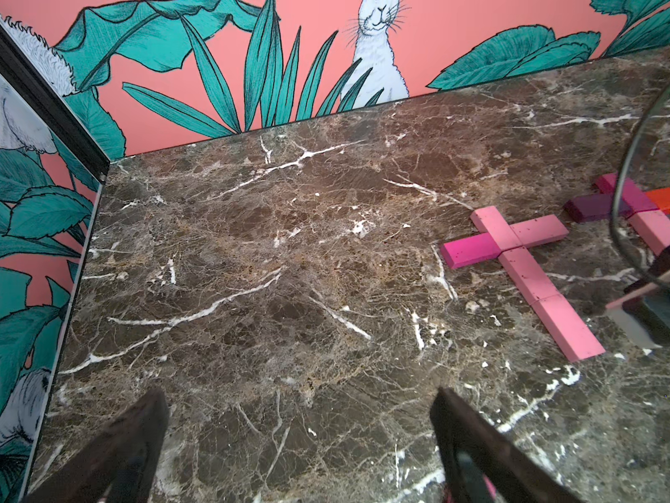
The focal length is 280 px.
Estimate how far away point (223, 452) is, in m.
0.276
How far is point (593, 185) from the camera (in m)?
0.393
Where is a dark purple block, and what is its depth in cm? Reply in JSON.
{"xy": [588, 208], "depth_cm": 36.0}
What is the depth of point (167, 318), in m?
0.352
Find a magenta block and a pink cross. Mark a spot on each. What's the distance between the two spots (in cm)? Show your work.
Magenta block: pixel (476, 248), depth ≈ 34.6 cm
Pink cross: pixel (504, 242), depth ≈ 34.6 cm
Offset across the image ≈ 3.5 cm
Depth offset = 34.6 - 34.6 = 0.0 cm
Straight-line distance = √(offset across the image² + depth offset²) = √(3.5² + 0.0²) = 3.5 cm
